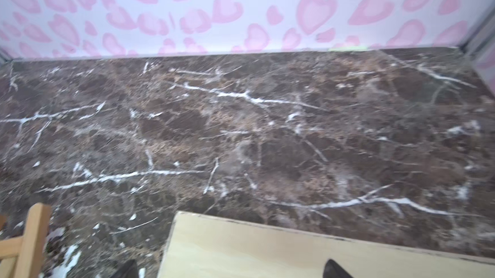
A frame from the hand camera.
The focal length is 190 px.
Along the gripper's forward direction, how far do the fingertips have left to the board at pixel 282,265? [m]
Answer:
0.068
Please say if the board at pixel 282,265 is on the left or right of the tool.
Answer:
right
